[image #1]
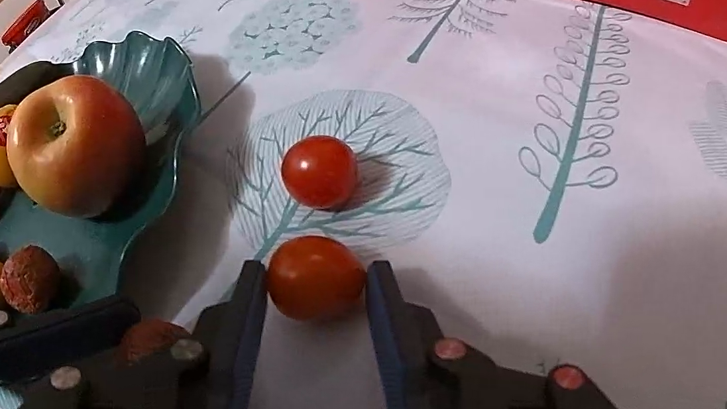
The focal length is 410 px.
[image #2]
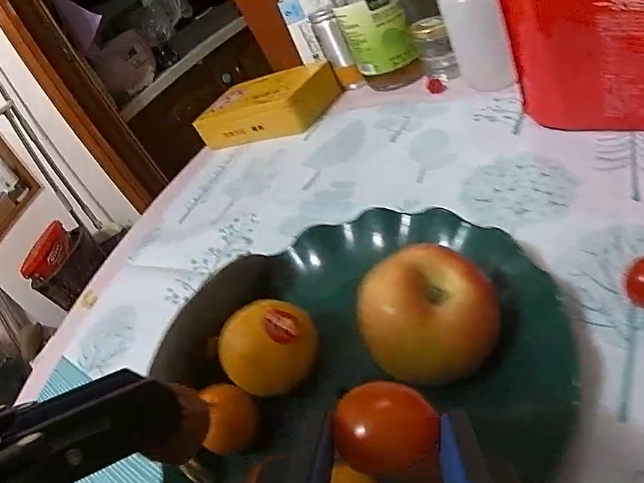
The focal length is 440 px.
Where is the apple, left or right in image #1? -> Left.
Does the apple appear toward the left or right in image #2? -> Right.
